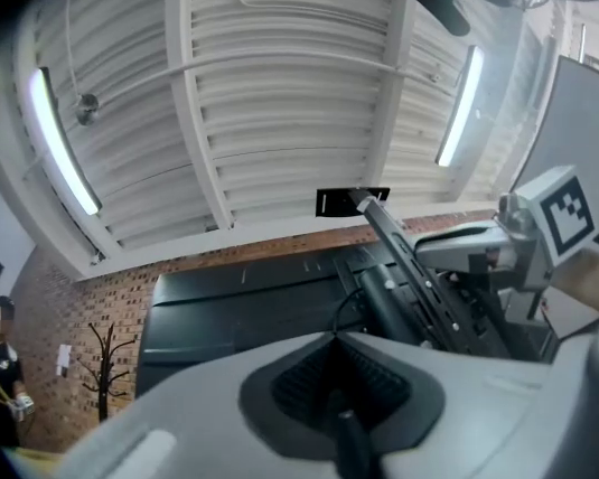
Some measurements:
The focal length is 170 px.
am i right that point (206, 151) is further from camera than point (311, 199)
=> no
I want to know how far point (237, 200) is from the camera. (Unit: cm) Spell it out.
=> one hundred fifty-eight centimetres
Compute the norm of the vector from point (331, 148) to point (357, 138). (Unit: cm) Spell it out.
=> twenty-six centimetres
How far into the scene is point (331, 148), counting from the camera, in cm? Spell it out.
=> one hundred forty centimetres
Hey, which is nearer the camera, point (339, 252) or point (437, 150)?
=> point (339, 252)
What distance is there between point (311, 199) and point (237, 200), in cm? Spell it out.
=> seventy-two centimetres
What is the distance between the camera and point (357, 138), in cm? Spell it out.
=> one hundred thirty-six centimetres
Kindly provide the distance between point (339, 252) and point (206, 151). (Unit: cm) Spell it out.
=> one hundred twenty-seven centimetres
